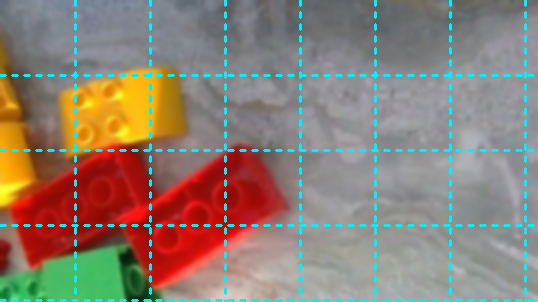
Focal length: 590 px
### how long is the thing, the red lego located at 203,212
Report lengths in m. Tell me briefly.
Judging from the image, the red lego located at 203,212 is about 0.067m long.

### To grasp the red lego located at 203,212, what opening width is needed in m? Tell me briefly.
From the image, the width of the red lego located at 203,212 is estimated at 0.034m.

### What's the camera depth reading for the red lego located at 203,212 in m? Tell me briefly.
The camera is separated from the red lego located at 203,212 by 0.245m.

